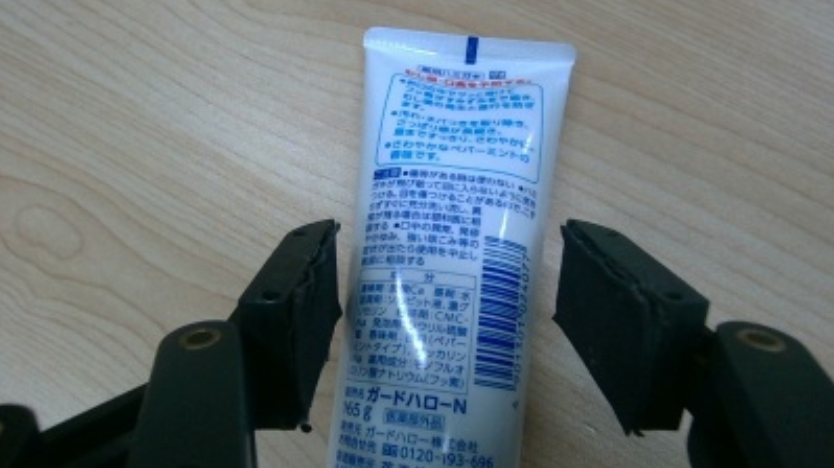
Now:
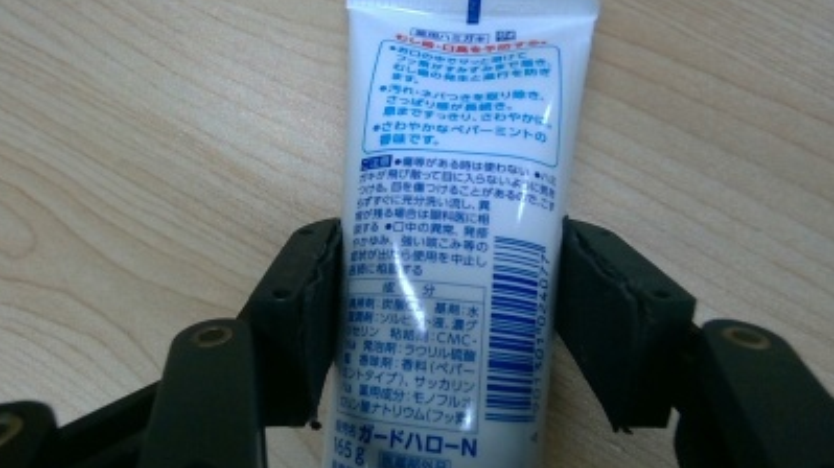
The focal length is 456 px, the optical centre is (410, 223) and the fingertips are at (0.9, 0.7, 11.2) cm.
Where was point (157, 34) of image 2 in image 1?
[195, 70]
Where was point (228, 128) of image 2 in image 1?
[254, 149]
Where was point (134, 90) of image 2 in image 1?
[174, 117]
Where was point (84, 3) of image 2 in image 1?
[134, 44]
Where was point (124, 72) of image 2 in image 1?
[166, 101]
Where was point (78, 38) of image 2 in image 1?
[128, 73]
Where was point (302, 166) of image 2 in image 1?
[316, 181]
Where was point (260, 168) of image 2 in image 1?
[280, 182]
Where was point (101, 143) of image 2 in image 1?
[143, 160]
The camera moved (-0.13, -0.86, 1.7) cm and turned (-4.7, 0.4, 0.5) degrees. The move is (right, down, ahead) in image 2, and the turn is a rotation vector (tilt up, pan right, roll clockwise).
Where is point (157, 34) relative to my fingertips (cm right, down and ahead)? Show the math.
Match in image 1: (195, 70)
Lens distortion: small
With the camera's turn undone = (195, 70) rotated by (4.7, -0.4, -0.5) degrees = (183, 28)
Disparity in x = 183 - 157 = 26 px
Pixels from centre = 183 - 410 = -227 px
Depth = (focal length × move right - pixels from centre × move ahead) / disparity = (456 × (-0.13) - (-227) × 1.7) / 26 = (-59.28 - (-385.9)) / 26 = 326.62 / 26 = 12.6 cm
Right of the camera = (x - centre x) × depth / focal length = (157 - 410) × 12.6 / 456 = -7.0 cm
Down from the camera = (y - centre y) × depth / focal length = (34 - 223) × 12.6 / 456 = -5.2 cm
Offset = (right, down, depth) - fingertips = (-7.0, -5.2, 12.6) - (0.9, 0.7, 11.2) = (-7.9, -5.9, 1.4) cm
Would the fingertips close on that exact spot? no
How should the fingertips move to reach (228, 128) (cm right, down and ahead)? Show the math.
Match in image 1: (254, 149)
Lens distortion: small
With the camera's turn undone = (254, 149) rotated by (4.7, -0.4, -0.5) degrees = (247, 111)
Disparity in x = 247 - 228 = 19 px
Pixels from centre = 247 - 410 = -163 px
Depth = (focal length × move right - pixels from centre × move ahead) / disparity = (456 × (-0.13) - (-163) × 1.7) / 19 = (-59.28 - (-277.1)) / 19 = 217.82 / 19 = 11.5 cm
Right of the camera = (x - centre x) × depth / focal length = (228 - 410) × 11.5 / 456 = -4.6 cm
Down from the camera = (y - centre y) × depth / focal length = (128 - 223) × 11.5 / 456 = -2.4 cm
Offset = (right, down, depth) - fingertips = (-4.6, -2.4, 11.5) - (0.9, 0.7, 11.2) = (-5.5, -3.1, 0.3) cm
Would the fingertips close on that exact spot? no
